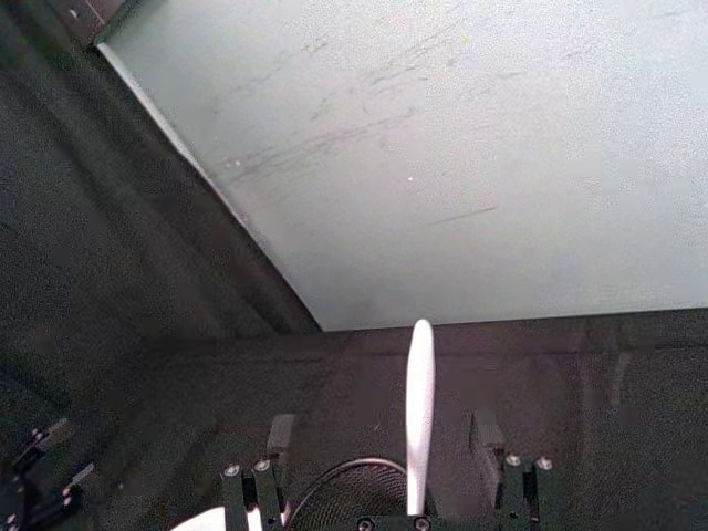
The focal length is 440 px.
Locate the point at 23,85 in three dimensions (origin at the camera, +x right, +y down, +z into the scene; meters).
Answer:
(-0.563, -0.309, 0.738)

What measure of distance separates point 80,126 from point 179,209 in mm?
224

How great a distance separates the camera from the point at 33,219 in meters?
0.763

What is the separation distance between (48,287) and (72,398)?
0.219m

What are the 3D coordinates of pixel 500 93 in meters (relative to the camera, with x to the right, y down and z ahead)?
(0.194, -0.229, 0.572)

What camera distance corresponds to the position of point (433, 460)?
1.108 feet

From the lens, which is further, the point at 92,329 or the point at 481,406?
the point at 92,329

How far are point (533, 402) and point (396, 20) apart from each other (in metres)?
0.492

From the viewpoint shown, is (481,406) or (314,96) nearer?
(481,406)

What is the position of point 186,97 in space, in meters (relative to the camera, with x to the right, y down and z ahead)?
(-0.306, -0.310, 0.794)

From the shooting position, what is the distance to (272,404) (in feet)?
1.624

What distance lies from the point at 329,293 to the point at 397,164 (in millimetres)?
397

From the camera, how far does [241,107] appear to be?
759mm

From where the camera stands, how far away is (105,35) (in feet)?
2.465

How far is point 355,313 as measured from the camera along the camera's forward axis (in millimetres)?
1013

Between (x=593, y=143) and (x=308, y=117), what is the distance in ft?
1.396

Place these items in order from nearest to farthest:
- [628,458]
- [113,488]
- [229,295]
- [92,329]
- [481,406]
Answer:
[628,458]
[481,406]
[113,488]
[92,329]
[229,295]

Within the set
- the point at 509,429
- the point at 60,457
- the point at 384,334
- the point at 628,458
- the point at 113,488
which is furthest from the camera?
the point at 60,457

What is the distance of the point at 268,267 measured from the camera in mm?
979

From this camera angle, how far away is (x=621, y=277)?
0.676m

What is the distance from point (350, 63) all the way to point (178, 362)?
0.538 meters

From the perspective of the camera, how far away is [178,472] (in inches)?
19.16
